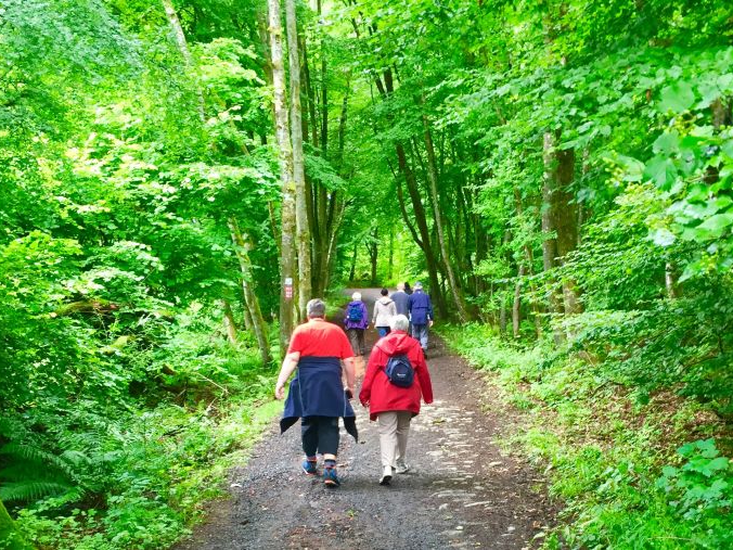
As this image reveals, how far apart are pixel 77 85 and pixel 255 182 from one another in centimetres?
704

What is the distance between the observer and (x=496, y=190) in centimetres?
1505

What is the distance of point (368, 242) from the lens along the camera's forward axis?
135 feet

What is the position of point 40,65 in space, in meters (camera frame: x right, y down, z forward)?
(-3.22, -2.07, 5.99)

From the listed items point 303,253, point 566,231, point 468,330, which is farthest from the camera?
point 468,330

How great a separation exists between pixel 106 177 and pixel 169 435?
5308mm

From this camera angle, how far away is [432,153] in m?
20.9

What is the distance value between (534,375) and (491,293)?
9863mm

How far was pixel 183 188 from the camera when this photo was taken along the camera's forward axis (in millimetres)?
12888

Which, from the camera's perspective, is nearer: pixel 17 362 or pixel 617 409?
pixel 17 362

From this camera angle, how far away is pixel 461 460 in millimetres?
7612

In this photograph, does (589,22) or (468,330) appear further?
(468,330)

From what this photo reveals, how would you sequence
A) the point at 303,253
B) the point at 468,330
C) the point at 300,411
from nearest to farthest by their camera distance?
1. the point at 300,411
2. the point at 303,253
3. the point at 468,330

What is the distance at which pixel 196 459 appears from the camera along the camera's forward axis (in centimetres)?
811

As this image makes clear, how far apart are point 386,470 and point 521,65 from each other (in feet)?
19.0

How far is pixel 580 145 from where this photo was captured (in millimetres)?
5218

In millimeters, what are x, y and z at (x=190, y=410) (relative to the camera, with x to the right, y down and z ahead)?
(-3566, 2749, 12171)

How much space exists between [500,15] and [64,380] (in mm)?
7051

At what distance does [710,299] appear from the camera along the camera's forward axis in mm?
4804

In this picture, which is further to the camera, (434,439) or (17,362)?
(434,439)

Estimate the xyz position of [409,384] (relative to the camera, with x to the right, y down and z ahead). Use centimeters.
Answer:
(50, 128, 694)

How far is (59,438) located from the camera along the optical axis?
6.44 m

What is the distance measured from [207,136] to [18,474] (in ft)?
23.4
